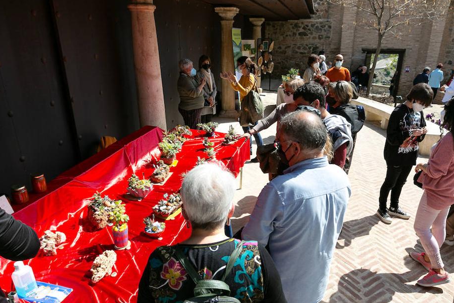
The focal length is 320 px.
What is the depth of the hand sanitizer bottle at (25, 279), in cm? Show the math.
Opposite edges: (17, 261), (28, 294)
True size ≈ 21.9 cm
Size in pixels = √((28 - 17)² + (294 - 261)²) = 35 px
Depth = focal length · true size / size in pixels = 320 · 21.9 / 35 = 200.2 cm
